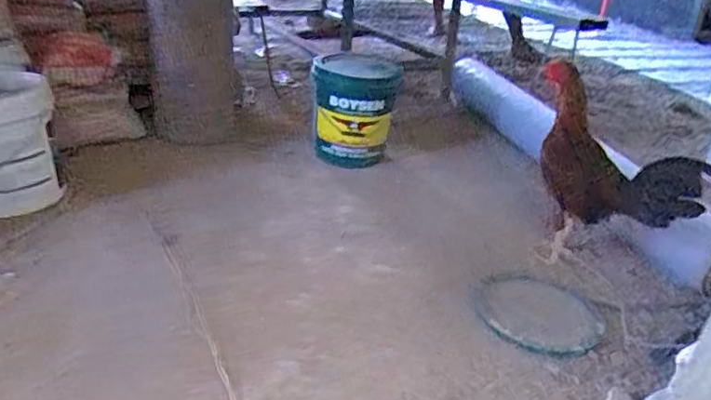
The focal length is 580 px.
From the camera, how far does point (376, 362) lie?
1.169m

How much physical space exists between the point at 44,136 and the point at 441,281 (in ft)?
3.746

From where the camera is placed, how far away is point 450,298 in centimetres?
138.5

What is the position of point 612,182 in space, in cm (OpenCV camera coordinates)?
(67.3, -4.5, 153.5)

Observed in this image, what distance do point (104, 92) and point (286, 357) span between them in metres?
1.286

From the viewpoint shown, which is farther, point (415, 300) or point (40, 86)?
point (40, 86)

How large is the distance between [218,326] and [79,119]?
1.123m

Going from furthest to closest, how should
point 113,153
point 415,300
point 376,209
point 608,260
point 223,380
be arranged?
point 113,153 → point 376,209 → point 608,260 → point 415,300 → point 223,380

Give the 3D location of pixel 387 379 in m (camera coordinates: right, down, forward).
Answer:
(0.062, 0.348, 1.124)

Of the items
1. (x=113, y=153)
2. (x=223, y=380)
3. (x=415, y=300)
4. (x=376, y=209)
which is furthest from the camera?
(x=113, y=153)

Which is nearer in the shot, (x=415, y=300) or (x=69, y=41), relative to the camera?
(x=415, y=300)

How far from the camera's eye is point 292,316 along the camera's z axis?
50.10 inches

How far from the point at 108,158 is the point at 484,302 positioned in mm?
1390

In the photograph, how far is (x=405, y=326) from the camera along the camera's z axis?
1278mm

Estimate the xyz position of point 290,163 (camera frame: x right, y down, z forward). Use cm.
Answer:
(-21.4, -12.2, 191.4)

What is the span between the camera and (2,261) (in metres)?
1.385

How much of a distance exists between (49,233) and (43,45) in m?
0.973

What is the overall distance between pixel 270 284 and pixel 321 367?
0.959 feet

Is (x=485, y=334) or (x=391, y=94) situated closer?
(x=485, y=334)

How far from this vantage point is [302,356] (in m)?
1.166

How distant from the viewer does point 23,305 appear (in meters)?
1.264

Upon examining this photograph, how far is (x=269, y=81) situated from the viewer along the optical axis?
110.80 inches

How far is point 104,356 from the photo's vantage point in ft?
3.632
